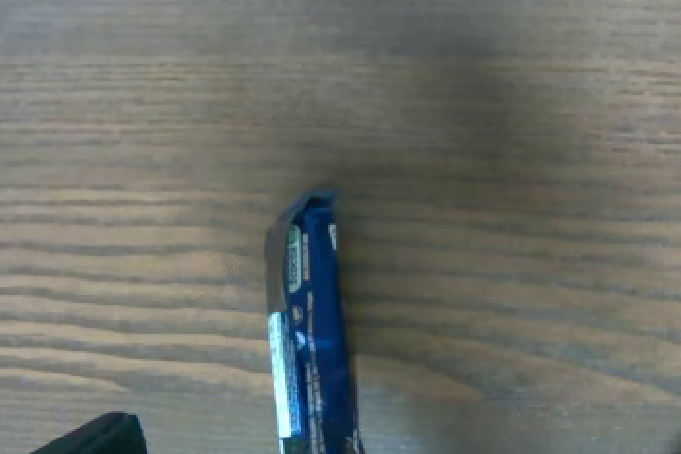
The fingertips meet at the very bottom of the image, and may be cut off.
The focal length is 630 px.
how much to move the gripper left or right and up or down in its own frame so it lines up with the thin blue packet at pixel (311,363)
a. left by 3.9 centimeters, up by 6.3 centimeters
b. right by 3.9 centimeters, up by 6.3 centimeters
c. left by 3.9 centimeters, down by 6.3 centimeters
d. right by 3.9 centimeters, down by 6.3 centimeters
c. left by 3.9 centimeters, down by 6.3 centimeters
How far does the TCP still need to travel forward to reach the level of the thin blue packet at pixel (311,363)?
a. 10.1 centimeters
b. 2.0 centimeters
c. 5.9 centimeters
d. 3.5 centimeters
a. 10.1 centimeters
